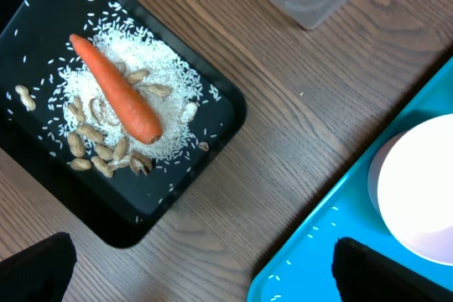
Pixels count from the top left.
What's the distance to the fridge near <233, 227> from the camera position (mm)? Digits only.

not in the image

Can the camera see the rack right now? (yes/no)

no

Point to the black tray.

<188, 179>

